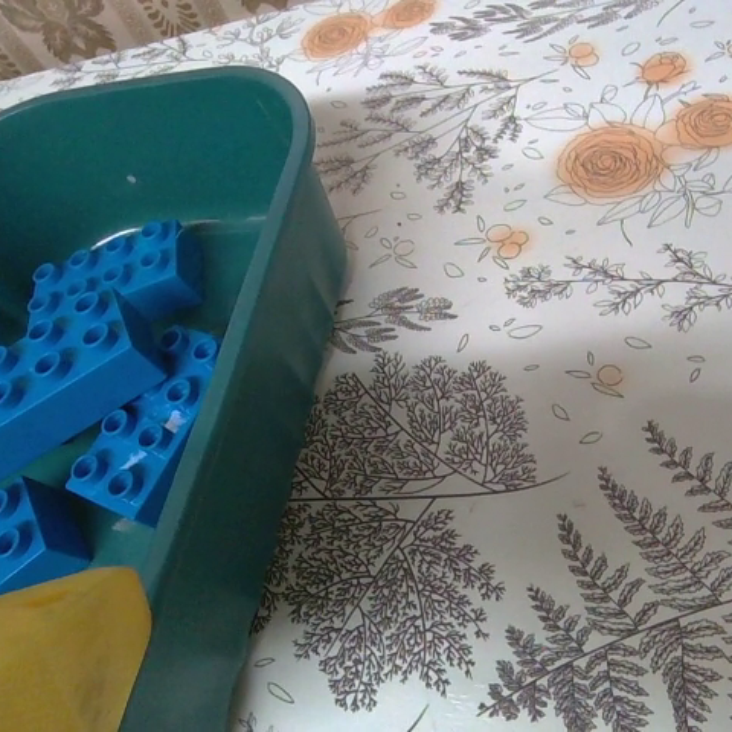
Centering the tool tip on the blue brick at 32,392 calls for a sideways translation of 12.1 cm left.
